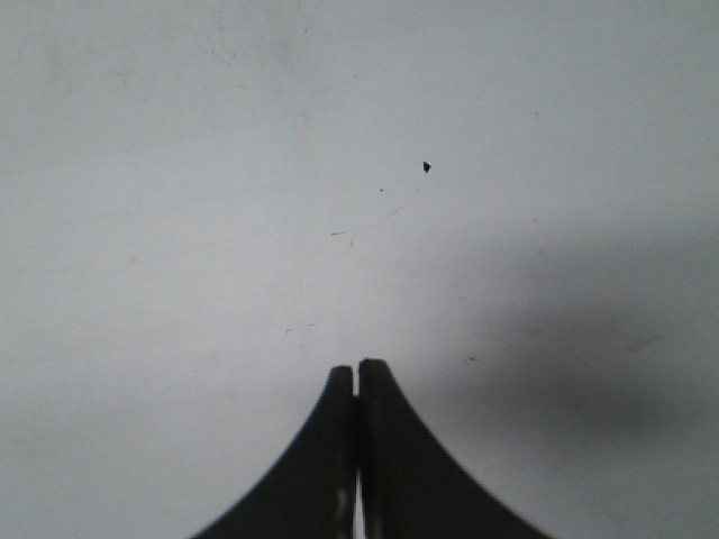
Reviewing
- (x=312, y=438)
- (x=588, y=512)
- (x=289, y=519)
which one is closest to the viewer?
(x=289, y=519)

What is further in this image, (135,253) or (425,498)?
(135,253)

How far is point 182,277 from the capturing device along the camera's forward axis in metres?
0.294

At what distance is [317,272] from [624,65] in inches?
7.40

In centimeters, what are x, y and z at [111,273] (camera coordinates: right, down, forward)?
(-13.0, 0.9, 29.6)

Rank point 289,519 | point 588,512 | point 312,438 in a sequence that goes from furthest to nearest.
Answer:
point 588,512 → point 312,438 → point 289,519

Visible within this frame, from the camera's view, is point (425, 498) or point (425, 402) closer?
point (425, 498)

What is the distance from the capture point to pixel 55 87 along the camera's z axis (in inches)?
11.86

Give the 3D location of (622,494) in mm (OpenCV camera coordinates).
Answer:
(131, 117, 275)

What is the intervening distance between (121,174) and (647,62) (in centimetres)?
27.8

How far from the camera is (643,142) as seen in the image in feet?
0.921

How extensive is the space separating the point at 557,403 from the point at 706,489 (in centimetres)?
8.1

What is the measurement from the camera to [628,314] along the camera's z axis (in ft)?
0.913

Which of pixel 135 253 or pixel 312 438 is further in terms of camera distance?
pixel 135 253

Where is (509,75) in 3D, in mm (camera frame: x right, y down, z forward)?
(79, -93, 286)

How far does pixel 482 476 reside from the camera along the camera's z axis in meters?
0.279

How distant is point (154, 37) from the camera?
11.74 inches

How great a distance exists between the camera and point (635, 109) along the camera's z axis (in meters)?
0.282

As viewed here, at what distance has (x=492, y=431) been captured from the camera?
0.919ft

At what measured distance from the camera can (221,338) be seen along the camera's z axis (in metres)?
0.292

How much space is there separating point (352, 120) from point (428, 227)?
69 millimetres

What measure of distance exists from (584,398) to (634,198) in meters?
0.103

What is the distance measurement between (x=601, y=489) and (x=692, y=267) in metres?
0.118
